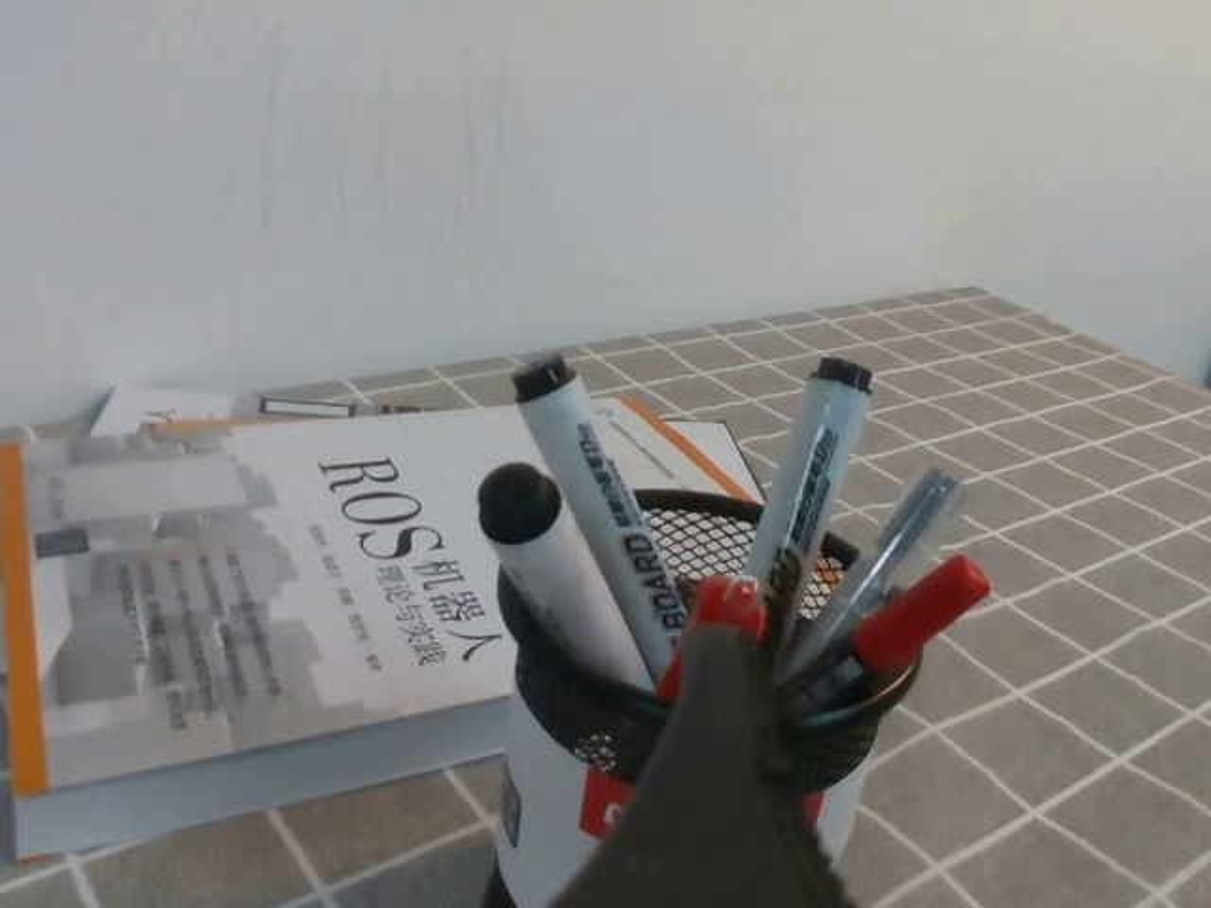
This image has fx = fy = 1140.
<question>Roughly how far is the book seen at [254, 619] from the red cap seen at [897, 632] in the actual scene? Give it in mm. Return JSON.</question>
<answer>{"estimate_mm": 206}</answer>
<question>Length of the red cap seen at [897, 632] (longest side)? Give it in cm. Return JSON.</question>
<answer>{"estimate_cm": 2.8}</answer>
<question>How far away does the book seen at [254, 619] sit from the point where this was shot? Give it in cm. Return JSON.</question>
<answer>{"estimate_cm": 34.3}</answer>
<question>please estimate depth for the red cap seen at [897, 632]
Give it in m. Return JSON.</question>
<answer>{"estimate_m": 0.209}</answer>
